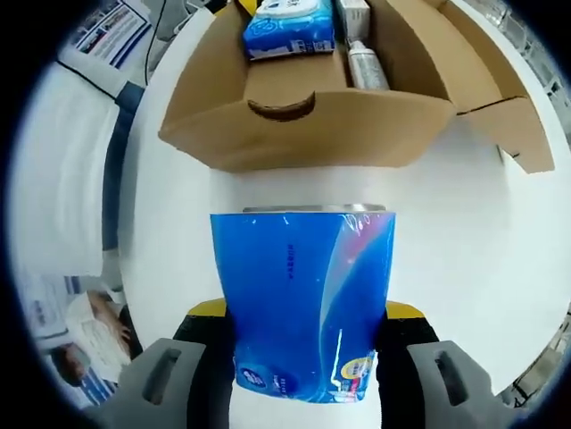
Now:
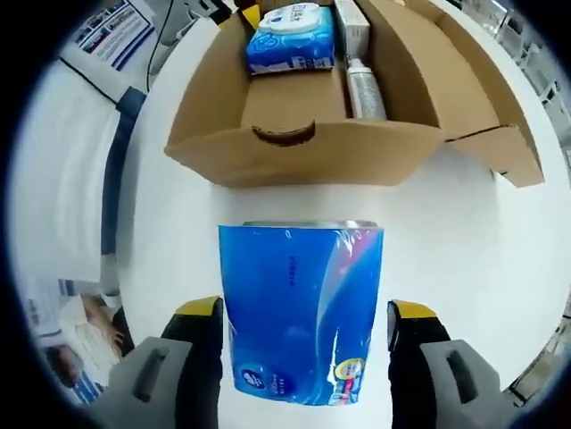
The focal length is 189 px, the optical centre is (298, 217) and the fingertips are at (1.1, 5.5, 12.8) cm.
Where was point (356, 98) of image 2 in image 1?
[359, 78]
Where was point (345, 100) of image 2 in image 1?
[347, 80]
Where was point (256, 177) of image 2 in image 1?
[256, 159]
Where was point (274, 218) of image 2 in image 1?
[276, 203]
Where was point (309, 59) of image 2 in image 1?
[308, 43]
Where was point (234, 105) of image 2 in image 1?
[232, 90]
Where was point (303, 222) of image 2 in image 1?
[307, 207]
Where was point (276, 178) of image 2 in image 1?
[277, 160]
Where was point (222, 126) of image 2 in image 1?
[217, 105]
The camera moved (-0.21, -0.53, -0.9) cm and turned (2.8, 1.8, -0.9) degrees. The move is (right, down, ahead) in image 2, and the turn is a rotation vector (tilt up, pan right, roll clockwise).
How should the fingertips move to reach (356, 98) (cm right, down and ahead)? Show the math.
Match in image 1: (359, 78)
Lens distortion: too large to triangulate
Depth: about 13.4 cm
Right of the camera: about 5.0 cm
Down from the camera: about -10.3 cm
From the fingertips = (right, down, depth) - fingertips = (5.0, -10.3, 13.4) - (1.1, 5.5, 12.8) = (3.9, -15.8, 0.6) cm
Between the fingers? no
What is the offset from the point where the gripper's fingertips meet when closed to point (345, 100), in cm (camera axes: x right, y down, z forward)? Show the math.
Match in image 1: (347, 80)
Lens distortion: too large to triangulate
Depth: about 16.4 cm
Right of the camera: about 4.9 cm
Down from the camera: about -12.2 cm
From the fingertips = (right, down, depth) - fingertips = (4.9, -12.2, 16.4) - (1.1, 5.5, 12.8) = (3.8, -17.7, 3.6) cm
Between the fingers? no
